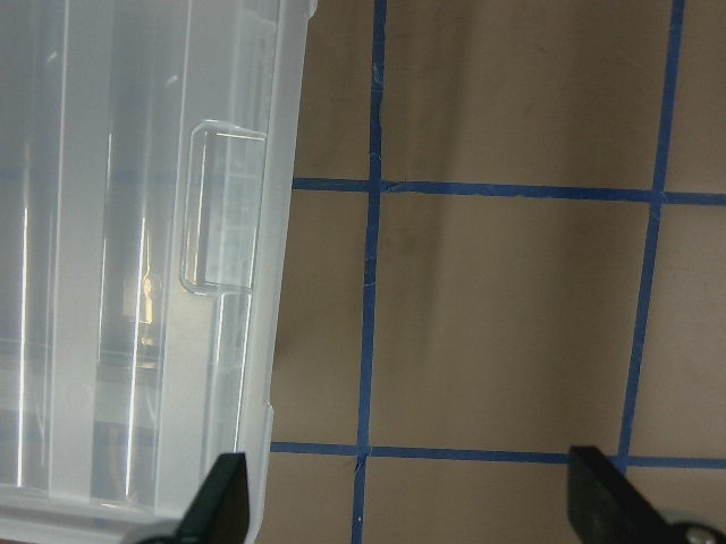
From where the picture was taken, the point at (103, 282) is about 32.0 cm away.
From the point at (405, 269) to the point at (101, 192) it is 24.1 cm.
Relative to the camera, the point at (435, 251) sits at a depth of 45.1 cm.
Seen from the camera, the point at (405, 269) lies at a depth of 45.4 cm.
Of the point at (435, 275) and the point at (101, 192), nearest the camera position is the point at (101, 192).
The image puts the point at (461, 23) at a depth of 42.0 cm.
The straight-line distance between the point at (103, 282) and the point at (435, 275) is 25.7 cm.
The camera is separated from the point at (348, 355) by 46.6 cm.
